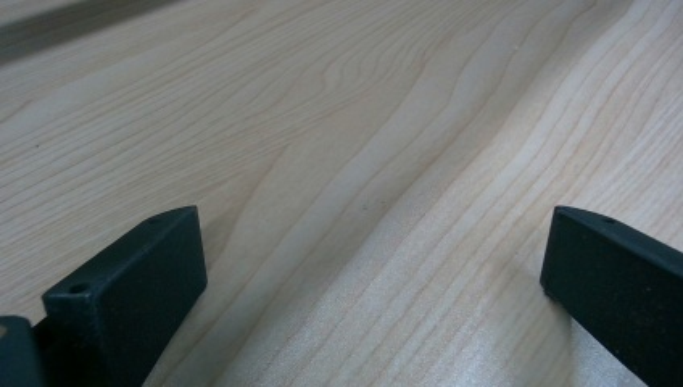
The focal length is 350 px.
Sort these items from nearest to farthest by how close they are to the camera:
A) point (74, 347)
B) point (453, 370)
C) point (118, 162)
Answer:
1. point (74, 347)
2. point (453, 370)
3. point (118, 162)

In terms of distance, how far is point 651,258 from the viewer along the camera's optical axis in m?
0.07

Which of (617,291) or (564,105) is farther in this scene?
(564,105)

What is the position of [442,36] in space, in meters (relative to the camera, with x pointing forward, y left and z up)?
(0.240, -0.069, 0.108)

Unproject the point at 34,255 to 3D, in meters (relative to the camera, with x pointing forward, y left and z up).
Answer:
(0.147, 0.130, -0.026)

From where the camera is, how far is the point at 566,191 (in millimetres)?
167

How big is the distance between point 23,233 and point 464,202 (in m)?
0.20

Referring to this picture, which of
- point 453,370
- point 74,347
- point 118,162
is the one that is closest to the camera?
point 74,347

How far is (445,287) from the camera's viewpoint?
5.54 inches

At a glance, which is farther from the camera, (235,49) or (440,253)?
(235,49)

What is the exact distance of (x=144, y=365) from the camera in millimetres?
78

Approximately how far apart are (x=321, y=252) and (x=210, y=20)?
0.20 metres

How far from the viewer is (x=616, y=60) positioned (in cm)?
22.0

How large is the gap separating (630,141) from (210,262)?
0.22 metres

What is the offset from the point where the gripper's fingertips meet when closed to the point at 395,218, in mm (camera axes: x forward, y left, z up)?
(44, -15, -4)

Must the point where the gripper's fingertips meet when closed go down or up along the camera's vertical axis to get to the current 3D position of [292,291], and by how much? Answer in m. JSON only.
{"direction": "down", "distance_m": 0.031}

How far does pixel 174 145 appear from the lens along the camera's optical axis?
182mm

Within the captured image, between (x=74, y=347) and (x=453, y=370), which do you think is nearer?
(x=74, y=347)

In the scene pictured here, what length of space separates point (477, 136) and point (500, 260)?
70mm

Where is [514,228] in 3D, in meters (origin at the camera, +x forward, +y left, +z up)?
(0.155, -0.077, -0.015)

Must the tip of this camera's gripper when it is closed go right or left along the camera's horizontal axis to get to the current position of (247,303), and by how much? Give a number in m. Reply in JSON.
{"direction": "left", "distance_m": 0.046}

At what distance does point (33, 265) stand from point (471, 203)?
191 millimetres

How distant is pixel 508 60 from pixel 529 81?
21mm

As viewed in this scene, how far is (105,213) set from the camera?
15.9 cm

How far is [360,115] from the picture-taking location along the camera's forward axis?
0.639ft

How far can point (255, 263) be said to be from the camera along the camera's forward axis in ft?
0.48

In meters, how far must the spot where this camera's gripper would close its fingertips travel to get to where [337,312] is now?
0.04
